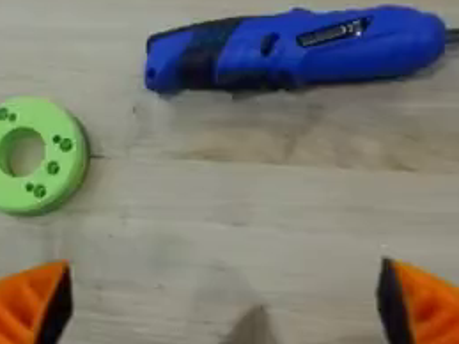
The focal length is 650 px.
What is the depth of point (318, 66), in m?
0.435
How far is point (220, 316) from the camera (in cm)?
44.8
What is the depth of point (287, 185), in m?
0.458
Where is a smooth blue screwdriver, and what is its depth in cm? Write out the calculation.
Position in the image: (296, 50)
Opposite edges: (307, 10), (312, 86)
Apparent span = √((312 − 307)² + (86 − 10)²) = 76 px
True span ≈ 5.1 cm
Distance = focal length × true span / apparent span = 650 × 5.1 / 76 = 43.6 cm
